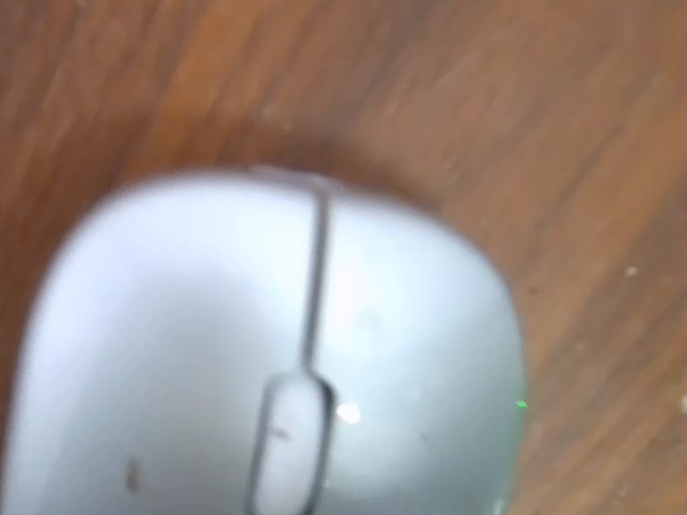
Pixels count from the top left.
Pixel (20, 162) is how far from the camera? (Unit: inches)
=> 2.5 inches.
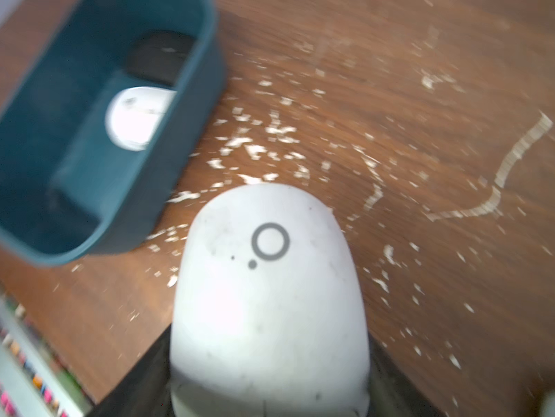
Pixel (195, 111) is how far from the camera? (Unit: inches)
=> 7.6 inches.
